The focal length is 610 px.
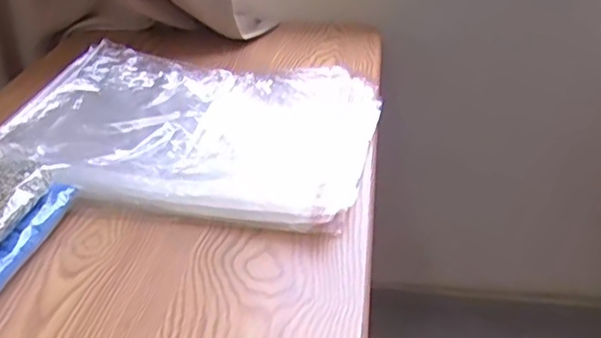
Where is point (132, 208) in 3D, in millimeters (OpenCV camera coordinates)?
(-180, 43, 643)

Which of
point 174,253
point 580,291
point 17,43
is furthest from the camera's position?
point 580,291

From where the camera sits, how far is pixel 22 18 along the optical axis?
3.756 feet

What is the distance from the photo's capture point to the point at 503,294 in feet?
4.908

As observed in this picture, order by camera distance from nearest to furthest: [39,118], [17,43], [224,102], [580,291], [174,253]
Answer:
[174,253]
[39,118]
[224,102]
[17,43]
[580,291]

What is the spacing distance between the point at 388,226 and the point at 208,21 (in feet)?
2.271

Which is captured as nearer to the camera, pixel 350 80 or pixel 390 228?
pixel 350 80

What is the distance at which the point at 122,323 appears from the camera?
51.0 centimetres

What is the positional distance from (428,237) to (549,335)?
373 millimetres

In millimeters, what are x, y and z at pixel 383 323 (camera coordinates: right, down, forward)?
(214, 402, 1578)

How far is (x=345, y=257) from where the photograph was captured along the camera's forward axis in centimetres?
58.5

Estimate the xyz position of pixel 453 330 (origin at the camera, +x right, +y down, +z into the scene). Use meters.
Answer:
(0.387, 0.408, 1.544)

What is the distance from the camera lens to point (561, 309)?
1.456 meters

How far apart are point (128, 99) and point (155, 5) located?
0.342m

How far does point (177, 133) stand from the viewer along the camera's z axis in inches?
28.91

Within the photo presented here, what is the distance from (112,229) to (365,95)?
0.374 meters

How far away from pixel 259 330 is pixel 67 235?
0.245 metres

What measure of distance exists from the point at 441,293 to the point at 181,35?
0.930 metres

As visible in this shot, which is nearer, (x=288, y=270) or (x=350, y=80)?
(x=288, y=270)

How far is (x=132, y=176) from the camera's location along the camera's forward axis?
0.641 m

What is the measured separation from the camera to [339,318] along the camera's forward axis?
0.518 metres

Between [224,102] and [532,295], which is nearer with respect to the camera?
[224,102]

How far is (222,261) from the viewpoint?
0.577 metres
